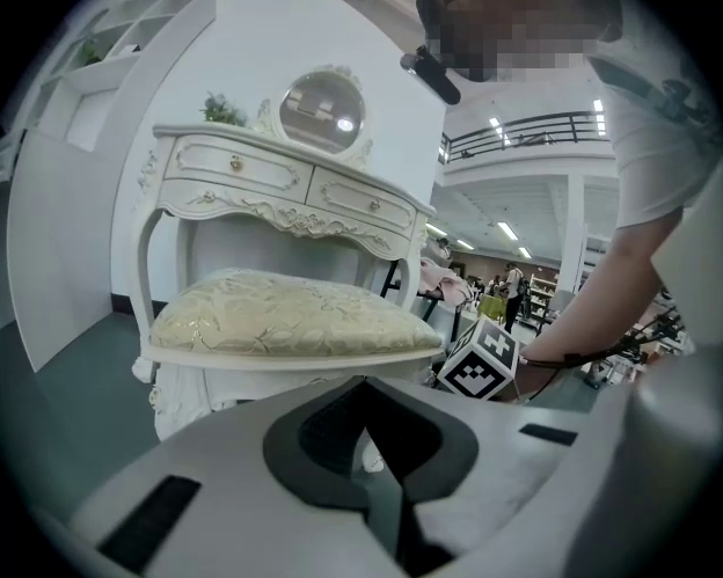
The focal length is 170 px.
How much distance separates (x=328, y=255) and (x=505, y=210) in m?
4.501

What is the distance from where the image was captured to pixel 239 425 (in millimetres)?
49

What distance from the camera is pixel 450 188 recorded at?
308.2 centimetres

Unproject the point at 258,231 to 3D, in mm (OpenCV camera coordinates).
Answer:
(-486, -277, 742)

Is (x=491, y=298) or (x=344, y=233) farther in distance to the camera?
(x=491, y=298)

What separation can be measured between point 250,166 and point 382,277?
0.860 metres

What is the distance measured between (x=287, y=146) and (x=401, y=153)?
35.85 inches

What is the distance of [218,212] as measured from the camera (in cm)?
35.2

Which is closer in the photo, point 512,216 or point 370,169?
point 370,169

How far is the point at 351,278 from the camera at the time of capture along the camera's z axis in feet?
3.550

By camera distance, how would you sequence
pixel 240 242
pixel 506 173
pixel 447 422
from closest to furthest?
pixel 447 422 → pixel 240 242 → pixel 506 173

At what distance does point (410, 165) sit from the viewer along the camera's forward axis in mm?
1036

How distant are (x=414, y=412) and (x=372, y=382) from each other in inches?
1.39

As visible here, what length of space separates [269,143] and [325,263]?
0.657 m

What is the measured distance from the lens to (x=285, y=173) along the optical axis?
413mm

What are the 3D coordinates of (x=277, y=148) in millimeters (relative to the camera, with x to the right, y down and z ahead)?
(-225, -378, 372)

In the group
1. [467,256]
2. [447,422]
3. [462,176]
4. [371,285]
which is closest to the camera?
[447,422]

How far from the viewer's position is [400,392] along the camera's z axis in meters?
0.084

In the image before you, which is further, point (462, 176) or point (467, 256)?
point (467, 256)

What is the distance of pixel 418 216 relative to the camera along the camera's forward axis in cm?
64.7

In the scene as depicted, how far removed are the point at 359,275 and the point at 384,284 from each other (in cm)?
16.3

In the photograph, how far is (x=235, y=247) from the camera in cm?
71.1

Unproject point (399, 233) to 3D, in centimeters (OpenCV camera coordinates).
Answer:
(13.5, -20.2, 60.7)
